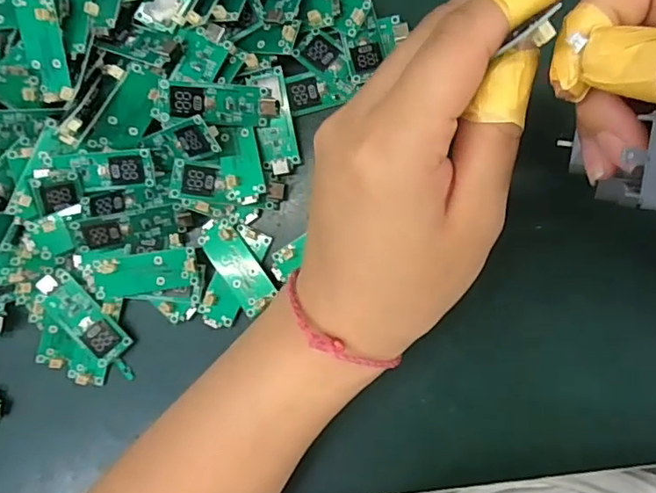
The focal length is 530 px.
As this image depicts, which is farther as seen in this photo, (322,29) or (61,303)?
(61,303)

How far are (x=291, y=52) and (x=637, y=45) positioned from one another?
6.37 inches

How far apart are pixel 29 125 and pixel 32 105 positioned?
0.011 meters

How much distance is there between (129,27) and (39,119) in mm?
60

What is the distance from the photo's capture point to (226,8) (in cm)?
24.1

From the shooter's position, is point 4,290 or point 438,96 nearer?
point 438,96

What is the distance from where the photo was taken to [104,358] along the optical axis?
0.926 feet

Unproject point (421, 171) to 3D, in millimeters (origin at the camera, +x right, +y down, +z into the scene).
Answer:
(25, -20, 136)

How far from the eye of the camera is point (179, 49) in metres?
0.246

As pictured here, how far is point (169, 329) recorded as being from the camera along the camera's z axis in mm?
283

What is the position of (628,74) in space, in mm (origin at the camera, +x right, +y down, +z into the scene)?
(75, -43, 122)

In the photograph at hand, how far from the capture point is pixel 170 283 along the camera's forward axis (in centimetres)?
27.2

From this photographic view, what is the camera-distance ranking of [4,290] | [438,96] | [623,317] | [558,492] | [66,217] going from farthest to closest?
1. [558,492]
2. [4,290]
3. [66,217]
4. [623,317]
5. [438,96]

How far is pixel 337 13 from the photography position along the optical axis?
24.3 cm

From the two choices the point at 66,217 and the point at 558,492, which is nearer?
the point at 66,217

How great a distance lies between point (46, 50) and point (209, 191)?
0.099 metres

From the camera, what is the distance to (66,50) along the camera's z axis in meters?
0.259

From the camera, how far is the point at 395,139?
5.25 inches

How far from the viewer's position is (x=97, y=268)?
0.884ft

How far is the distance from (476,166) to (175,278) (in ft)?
0.568

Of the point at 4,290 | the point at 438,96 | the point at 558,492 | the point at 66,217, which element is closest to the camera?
the point at 438,96

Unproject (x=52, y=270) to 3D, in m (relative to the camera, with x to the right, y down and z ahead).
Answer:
(-0.133, 0.010, 0.281)
